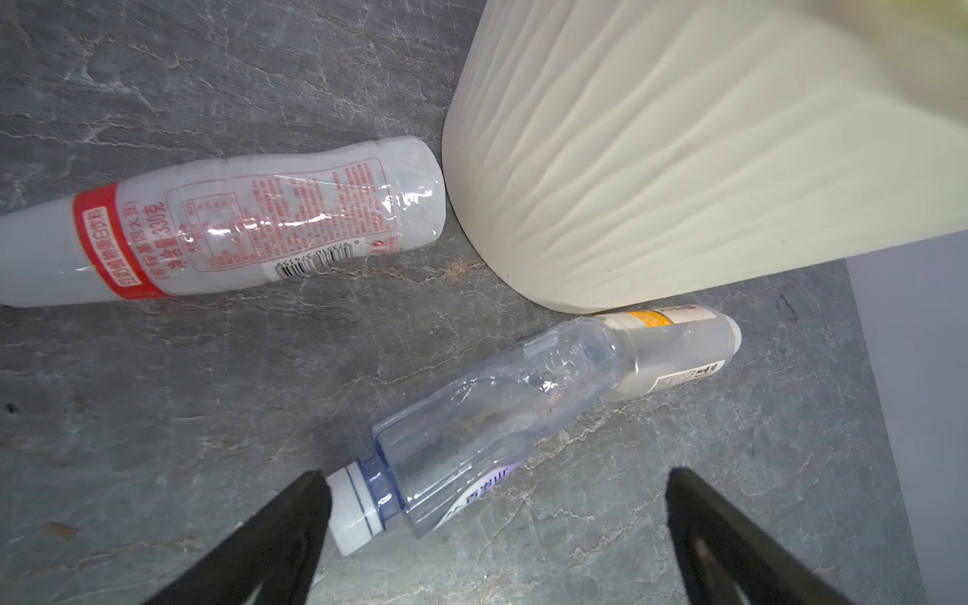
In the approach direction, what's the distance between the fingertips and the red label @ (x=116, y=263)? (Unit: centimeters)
About 6.2 cm.
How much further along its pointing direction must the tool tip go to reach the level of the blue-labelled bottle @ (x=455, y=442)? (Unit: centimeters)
5.3 cm forward.
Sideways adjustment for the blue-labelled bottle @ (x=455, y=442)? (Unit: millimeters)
Looks like 15 mm left.
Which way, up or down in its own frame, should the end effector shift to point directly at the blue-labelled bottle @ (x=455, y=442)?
It's down in the gripper's frame.
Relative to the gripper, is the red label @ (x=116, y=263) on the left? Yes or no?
yes
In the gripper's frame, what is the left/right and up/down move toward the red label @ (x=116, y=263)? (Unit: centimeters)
The gripper should go 14.2 cm left and 4.0 cm up.
